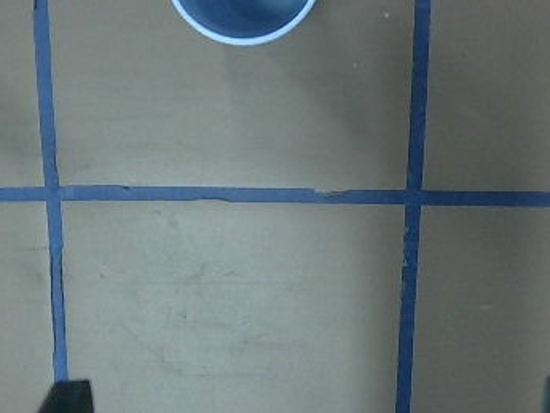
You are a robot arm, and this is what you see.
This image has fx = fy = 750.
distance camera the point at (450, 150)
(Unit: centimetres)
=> 47.3
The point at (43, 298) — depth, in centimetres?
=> 51.0
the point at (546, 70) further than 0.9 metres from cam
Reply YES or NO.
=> NO
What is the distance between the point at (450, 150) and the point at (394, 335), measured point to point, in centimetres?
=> 12.8
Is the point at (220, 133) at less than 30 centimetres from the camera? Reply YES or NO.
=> NO
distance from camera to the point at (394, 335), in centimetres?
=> 50.0
